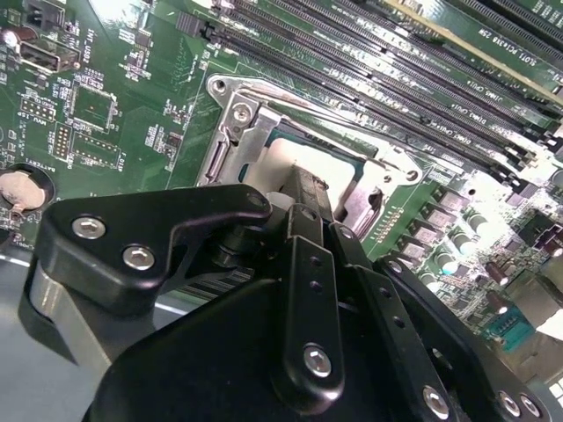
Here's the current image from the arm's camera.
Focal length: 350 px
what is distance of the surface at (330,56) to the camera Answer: 13.4 cm
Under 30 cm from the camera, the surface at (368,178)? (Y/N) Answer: Y
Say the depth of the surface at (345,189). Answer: 15.8 cm
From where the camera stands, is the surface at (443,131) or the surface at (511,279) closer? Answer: the surface at (443,131)
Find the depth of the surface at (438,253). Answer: 18.5 cm
